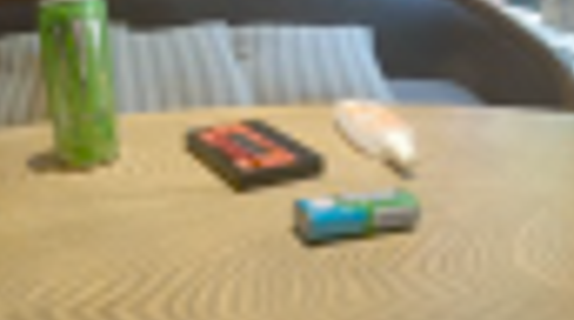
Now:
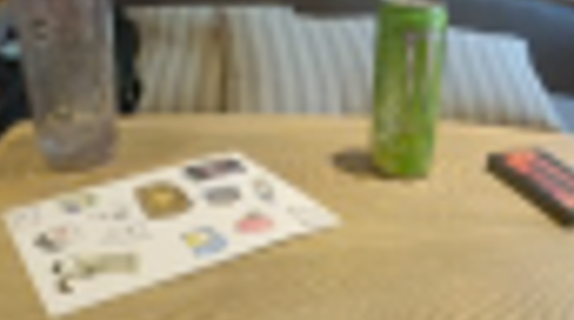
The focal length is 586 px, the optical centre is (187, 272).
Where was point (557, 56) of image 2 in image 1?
[402, 39]
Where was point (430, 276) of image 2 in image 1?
[42, 253]
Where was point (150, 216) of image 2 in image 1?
out of view
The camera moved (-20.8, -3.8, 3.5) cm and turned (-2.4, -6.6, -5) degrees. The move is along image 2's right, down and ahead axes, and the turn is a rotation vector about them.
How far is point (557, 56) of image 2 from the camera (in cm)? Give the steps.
In image 1: (402, 39)
Lens distortion: too large to triangulate
Depth by eye ≈ 127.3 cm
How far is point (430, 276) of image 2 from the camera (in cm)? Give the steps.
In image 1: (42, 253)
Lens distortion: too large to triangulate
Depth by eye ≈ 35.7 cm
